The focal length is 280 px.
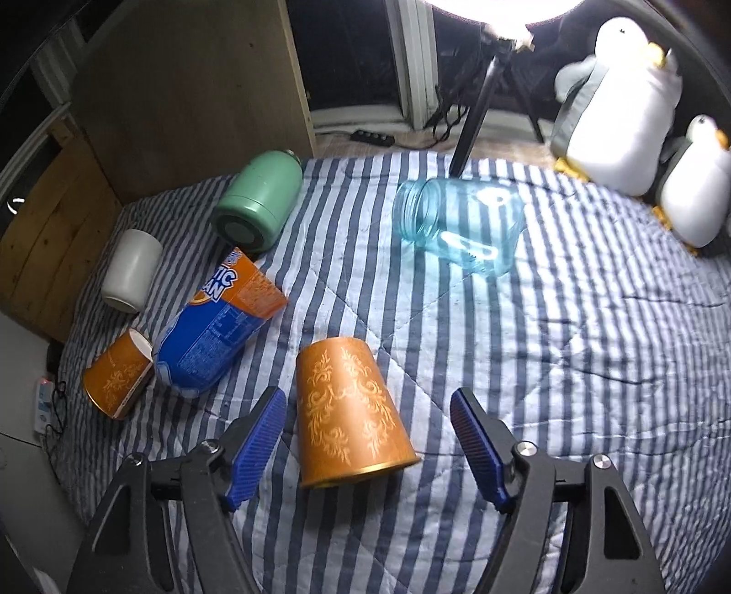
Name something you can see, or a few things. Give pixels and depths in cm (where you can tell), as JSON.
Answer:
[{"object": "clear blue jar", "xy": [459, 229]}, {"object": "orange patterned cup", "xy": [350, 414], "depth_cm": 14.3}, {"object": "striped bedspread", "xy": [548, 366], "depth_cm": 18.7}]

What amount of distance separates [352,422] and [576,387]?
17.9cm

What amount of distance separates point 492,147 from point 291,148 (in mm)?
284

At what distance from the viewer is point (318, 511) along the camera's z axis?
6.76 inches

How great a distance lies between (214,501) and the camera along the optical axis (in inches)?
1.94

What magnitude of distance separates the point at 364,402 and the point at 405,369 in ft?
0.218

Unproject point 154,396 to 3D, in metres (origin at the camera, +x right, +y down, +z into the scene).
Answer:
(-0.232, 0.087, 0.235)

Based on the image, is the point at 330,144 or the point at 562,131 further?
the point at 330,144

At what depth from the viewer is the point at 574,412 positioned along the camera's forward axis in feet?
0.550

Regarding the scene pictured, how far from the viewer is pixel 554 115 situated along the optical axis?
285mm

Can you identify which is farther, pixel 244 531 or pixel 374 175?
pixel 374 175

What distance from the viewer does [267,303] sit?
0.694ft

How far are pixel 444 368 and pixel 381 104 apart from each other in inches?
17.20

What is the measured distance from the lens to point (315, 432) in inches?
5.59

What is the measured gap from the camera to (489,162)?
11.25 inches

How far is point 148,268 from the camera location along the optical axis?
29.0 cm

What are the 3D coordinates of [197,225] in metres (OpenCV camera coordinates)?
(-0.242, -0.131, 0.336)

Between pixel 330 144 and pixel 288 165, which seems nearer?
pixel 288 165
